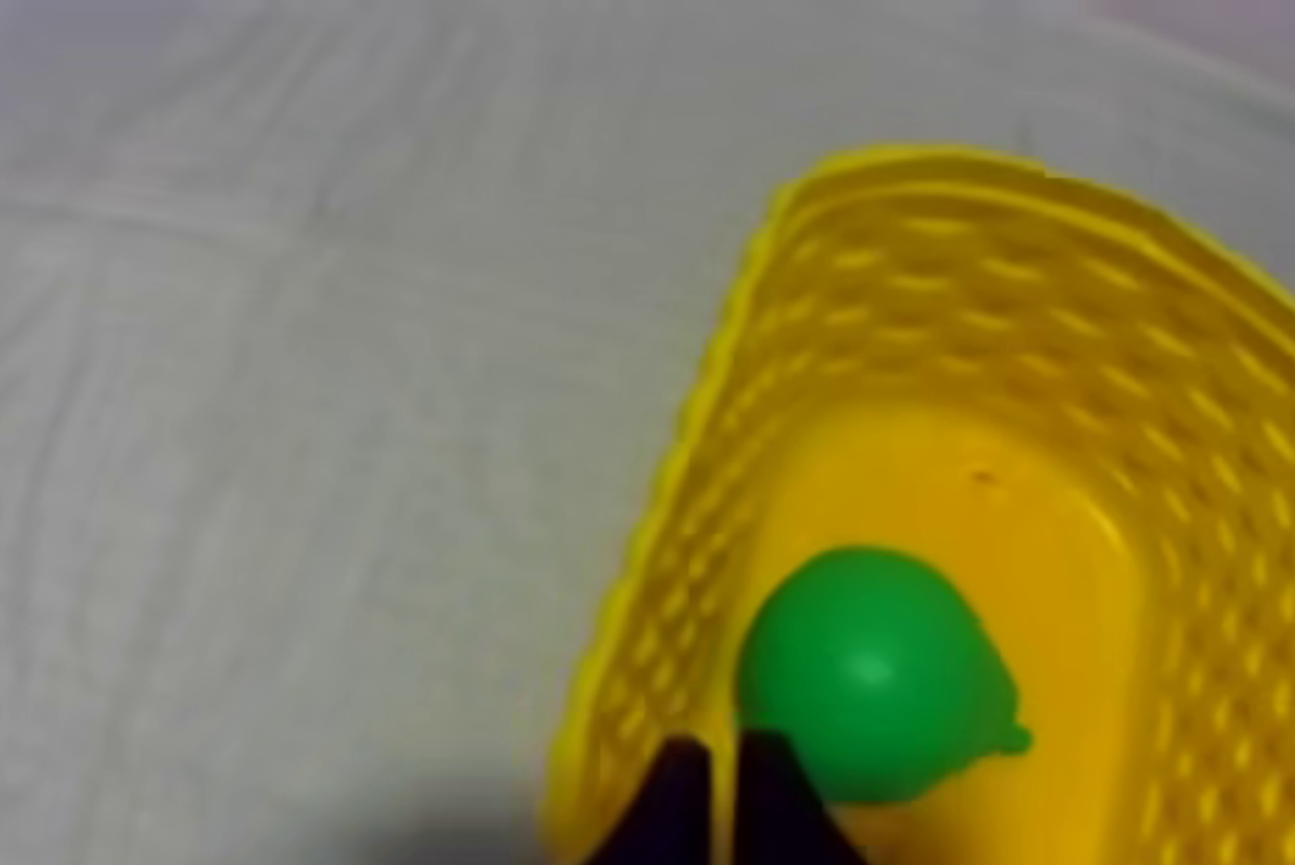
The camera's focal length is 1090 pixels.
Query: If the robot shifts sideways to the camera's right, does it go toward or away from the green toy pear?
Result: toward
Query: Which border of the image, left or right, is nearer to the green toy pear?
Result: right
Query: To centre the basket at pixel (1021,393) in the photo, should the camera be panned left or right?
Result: right
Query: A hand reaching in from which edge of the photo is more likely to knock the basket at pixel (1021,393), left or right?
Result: right
